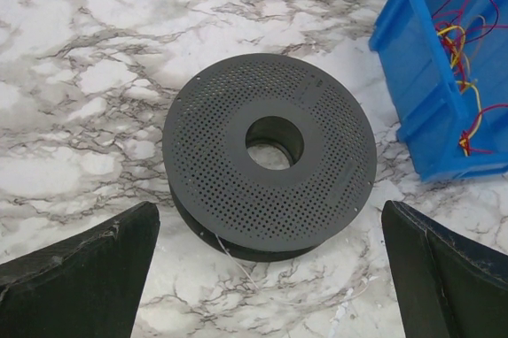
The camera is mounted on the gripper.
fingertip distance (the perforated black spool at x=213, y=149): 20cm
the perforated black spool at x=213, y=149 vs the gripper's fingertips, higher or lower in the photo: higher
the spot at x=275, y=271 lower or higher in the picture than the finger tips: lower
